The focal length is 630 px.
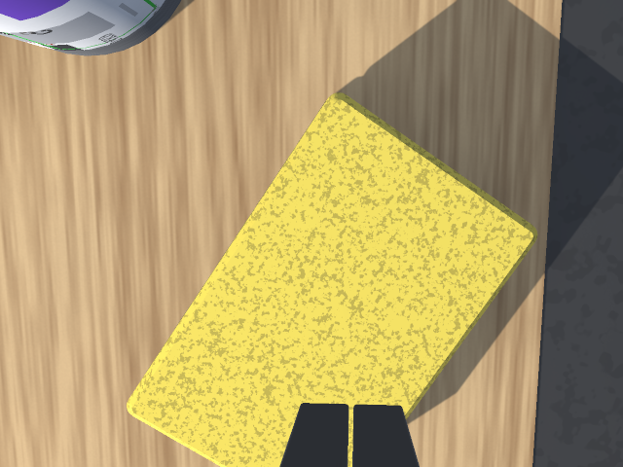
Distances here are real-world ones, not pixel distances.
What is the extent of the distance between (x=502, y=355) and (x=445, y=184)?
0.074 m

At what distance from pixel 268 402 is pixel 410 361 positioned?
44 mm

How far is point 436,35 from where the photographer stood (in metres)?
0.197

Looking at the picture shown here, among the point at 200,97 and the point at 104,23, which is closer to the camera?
the point at 104,23

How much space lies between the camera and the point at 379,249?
0.590ft

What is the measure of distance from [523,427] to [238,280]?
0.383ft

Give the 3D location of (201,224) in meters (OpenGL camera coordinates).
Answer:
(-0.036, 0.003, -0.207)

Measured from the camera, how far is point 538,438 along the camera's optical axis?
221 mm

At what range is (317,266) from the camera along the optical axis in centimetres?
18.0

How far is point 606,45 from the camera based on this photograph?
19.8 centimetres

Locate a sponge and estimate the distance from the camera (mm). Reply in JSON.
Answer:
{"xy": [332, 292], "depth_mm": 182}

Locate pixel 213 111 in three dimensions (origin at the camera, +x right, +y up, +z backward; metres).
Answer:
(-0.031, 0.038, -0.200)

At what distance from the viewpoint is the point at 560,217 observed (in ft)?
0.681

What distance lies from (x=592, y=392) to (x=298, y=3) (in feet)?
0.543

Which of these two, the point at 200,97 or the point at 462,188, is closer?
the point at 462,188

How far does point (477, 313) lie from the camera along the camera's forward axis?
183 mm

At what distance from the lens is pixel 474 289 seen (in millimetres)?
182
